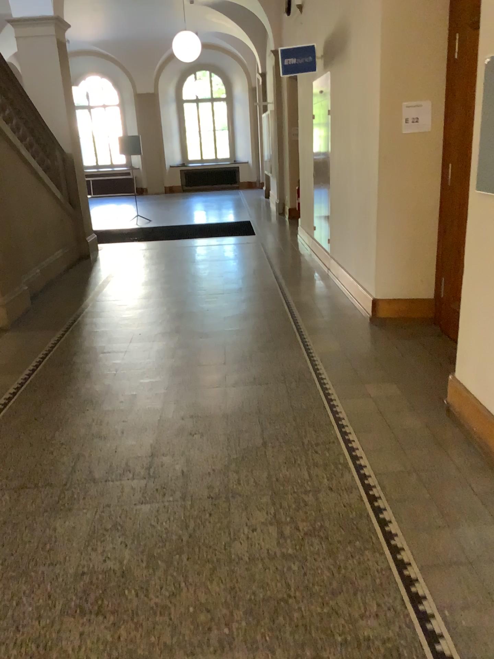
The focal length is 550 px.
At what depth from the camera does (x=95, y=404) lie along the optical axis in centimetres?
351

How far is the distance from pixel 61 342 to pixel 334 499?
3026mm

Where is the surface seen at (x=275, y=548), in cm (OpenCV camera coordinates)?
(12, 90, 218)

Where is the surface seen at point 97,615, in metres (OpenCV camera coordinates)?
(-0.52, 1.02, 1.91)

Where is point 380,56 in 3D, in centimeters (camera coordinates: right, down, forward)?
(101, -199, 410)

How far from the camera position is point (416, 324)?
457 centimetres

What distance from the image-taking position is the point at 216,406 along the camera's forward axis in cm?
340

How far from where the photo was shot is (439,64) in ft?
13.3

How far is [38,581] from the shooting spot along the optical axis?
2080 mm

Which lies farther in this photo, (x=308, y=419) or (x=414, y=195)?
(x=414, y=195)

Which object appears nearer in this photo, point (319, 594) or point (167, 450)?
point (319, 594)

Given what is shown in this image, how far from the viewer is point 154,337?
4641 mm

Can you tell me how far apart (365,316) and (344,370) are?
1.15 metres

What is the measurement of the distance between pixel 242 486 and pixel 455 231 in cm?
257

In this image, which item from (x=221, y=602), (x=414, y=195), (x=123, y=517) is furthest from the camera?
(x=414, y=195)

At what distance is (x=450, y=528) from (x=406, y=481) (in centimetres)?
34

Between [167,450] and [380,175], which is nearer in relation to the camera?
[167,450]

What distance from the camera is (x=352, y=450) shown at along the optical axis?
2.83 m

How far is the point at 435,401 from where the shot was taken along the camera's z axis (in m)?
3.29

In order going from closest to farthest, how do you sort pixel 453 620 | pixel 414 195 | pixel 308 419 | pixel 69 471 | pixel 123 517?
pixel 453 620, pixel 123 517, pixel 69 471, pixel 308 419, pixel 414 195

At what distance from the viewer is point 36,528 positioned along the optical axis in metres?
2.38

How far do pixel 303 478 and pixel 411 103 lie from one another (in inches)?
119

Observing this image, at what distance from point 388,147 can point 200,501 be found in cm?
314
